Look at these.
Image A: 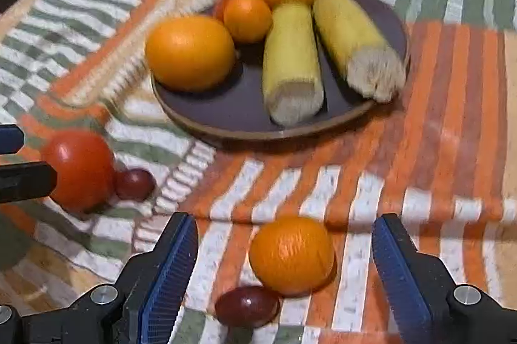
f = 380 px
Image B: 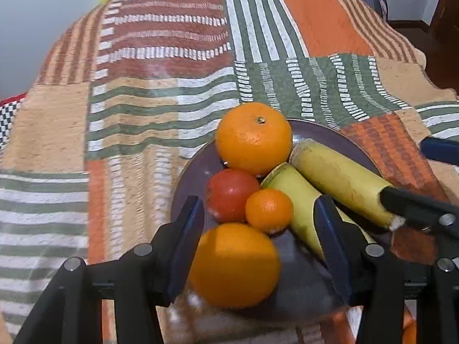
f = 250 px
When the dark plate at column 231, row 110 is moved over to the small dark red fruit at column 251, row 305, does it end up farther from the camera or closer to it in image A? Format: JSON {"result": "closer"}
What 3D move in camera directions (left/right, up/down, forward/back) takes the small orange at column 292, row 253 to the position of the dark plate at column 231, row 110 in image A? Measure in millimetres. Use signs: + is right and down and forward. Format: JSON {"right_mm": -37, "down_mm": -62, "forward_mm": 96}
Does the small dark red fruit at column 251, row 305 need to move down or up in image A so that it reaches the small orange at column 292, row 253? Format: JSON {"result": "up"}
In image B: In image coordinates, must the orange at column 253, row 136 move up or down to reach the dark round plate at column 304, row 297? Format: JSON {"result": "down"}
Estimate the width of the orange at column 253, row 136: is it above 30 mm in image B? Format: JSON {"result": true}
